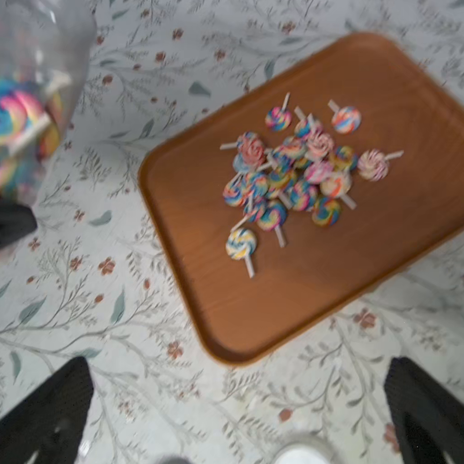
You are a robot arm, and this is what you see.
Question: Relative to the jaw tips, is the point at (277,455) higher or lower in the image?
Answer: lower

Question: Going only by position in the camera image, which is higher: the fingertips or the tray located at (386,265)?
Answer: the tray located at (386,265)

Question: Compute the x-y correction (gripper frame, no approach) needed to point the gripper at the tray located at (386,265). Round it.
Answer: 12 centimeters to the right, then 7 centimeters down

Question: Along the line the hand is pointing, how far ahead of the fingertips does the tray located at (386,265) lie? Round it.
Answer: 15 centimeters

